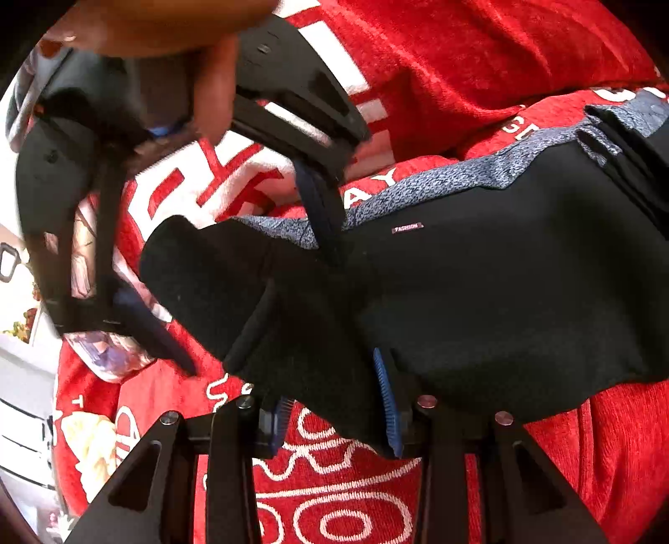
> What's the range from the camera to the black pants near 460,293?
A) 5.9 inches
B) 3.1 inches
A
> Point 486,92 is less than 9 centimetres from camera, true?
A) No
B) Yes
A
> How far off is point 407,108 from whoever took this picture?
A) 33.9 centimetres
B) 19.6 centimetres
B
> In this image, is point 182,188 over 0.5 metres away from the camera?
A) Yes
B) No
B
